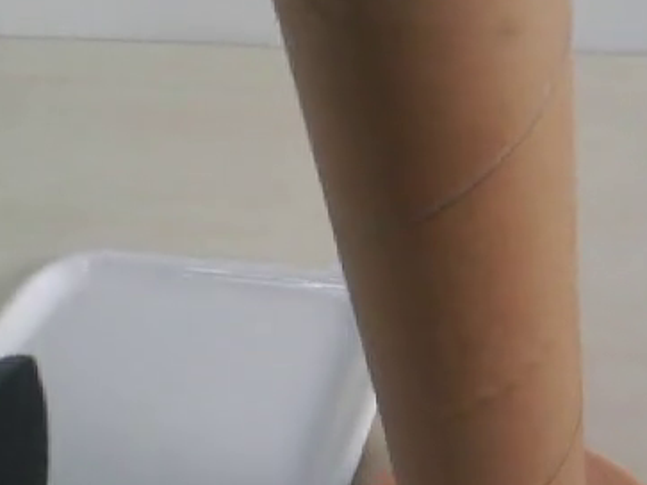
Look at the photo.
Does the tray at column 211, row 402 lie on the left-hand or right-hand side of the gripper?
left
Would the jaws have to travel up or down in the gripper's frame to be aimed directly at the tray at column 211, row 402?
down
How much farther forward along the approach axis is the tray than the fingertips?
22.2 centimetres
